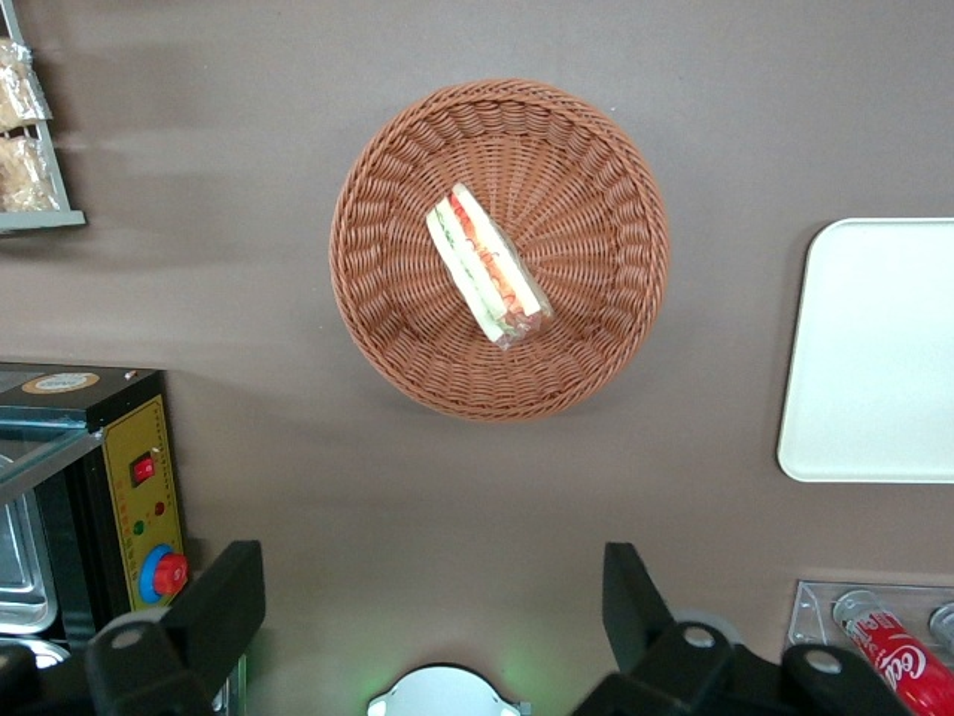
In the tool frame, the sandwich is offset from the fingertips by 0.017 metres right, 0.078 metres up and 0.313 metres forward.
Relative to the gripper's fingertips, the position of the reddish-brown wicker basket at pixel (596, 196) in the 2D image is higher.
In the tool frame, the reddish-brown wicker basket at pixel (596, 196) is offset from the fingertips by 0.119 metres right, 0.143 metres up and 0.384 metres forward.
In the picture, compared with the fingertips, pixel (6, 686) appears lower.
